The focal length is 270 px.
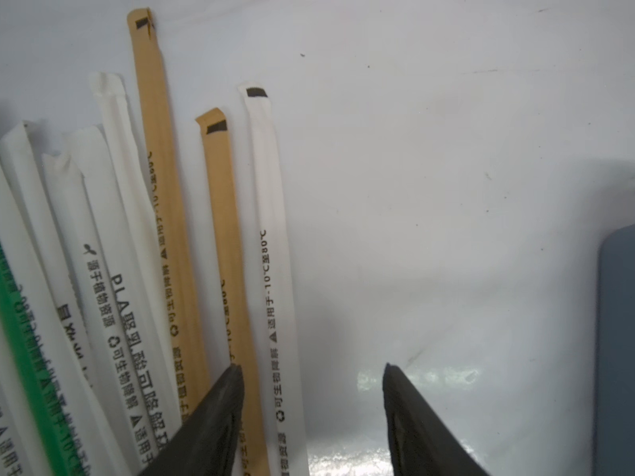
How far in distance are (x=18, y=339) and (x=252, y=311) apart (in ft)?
0.287

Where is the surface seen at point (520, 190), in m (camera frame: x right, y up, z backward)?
(0.108, 0.024, -0.142)

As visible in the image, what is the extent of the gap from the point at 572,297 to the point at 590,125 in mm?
95

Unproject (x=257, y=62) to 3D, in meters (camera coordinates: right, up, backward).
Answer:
(-0.031, 0.084, -0.135)

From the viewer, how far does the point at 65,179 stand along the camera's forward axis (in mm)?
113

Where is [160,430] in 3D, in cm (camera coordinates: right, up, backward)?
(-6.1, -7.0, -10.4)

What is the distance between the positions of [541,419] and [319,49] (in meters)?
0.202

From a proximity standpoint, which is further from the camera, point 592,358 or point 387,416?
point 592,358

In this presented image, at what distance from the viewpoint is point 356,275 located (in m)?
0.125

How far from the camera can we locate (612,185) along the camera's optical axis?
0.488ft

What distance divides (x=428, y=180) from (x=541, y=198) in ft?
0.208

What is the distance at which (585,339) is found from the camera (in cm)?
13.3

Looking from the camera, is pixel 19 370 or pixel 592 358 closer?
pixel 19 370

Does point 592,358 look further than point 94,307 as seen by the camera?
Yes

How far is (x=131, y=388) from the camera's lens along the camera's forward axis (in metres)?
0.104

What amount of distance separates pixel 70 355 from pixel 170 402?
40 mm

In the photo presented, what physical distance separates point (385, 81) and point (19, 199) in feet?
0.577

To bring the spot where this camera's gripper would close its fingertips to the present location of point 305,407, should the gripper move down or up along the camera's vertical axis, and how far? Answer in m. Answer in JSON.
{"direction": "down", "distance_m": 0.019}

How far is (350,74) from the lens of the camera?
140 millimetres

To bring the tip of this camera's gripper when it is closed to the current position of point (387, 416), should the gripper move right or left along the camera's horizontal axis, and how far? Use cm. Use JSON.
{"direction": "right", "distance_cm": 2.5}

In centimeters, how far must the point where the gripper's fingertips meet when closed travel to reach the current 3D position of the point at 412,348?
5.2

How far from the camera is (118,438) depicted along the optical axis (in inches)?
3.98

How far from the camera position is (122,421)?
0.103m

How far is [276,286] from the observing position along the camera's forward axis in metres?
0.120

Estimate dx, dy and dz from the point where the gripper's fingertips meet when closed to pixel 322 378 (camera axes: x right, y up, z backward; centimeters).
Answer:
(0.3, -0.8, -2.1)
